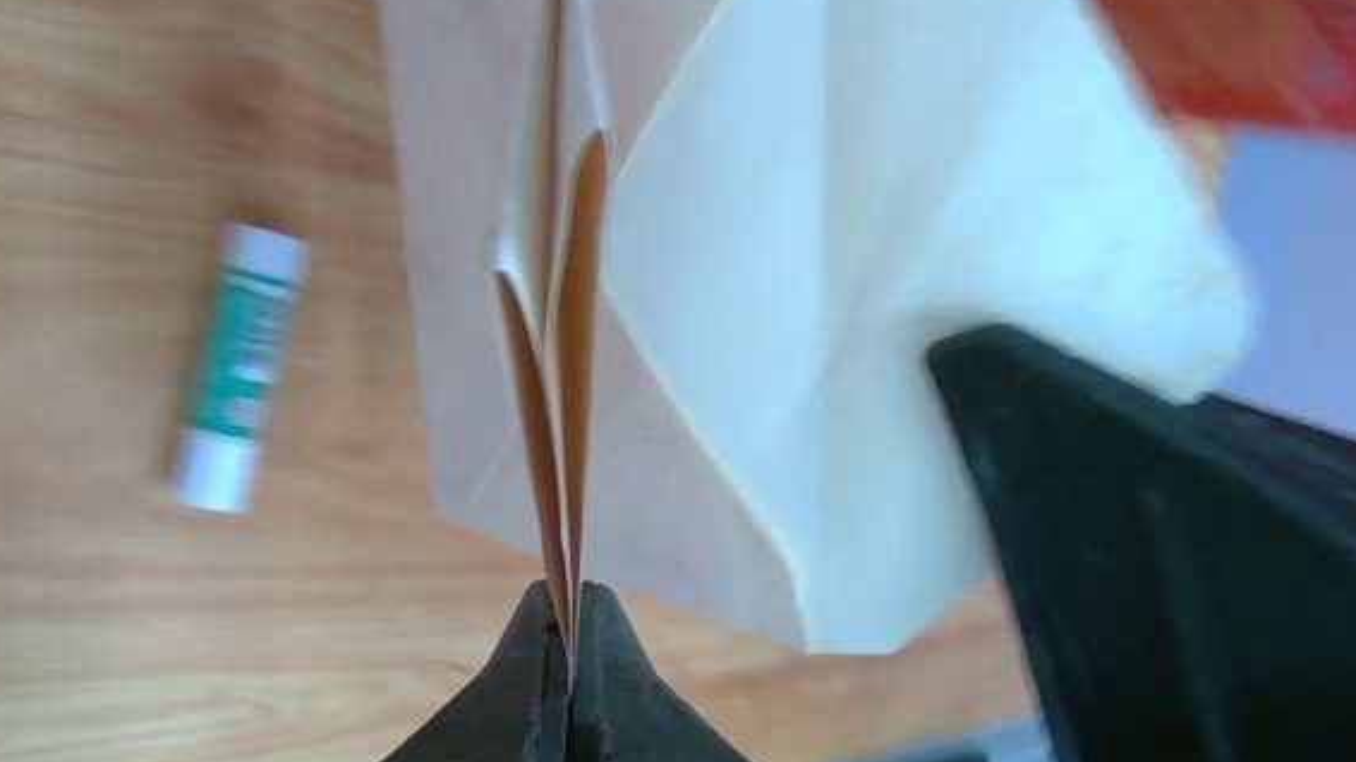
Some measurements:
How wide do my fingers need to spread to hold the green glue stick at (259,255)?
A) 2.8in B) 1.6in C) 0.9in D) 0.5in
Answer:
C) 0.9in
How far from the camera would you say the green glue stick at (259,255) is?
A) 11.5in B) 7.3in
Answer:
A) 11.5in
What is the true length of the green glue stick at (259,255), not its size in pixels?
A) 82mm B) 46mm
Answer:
A) 82mm
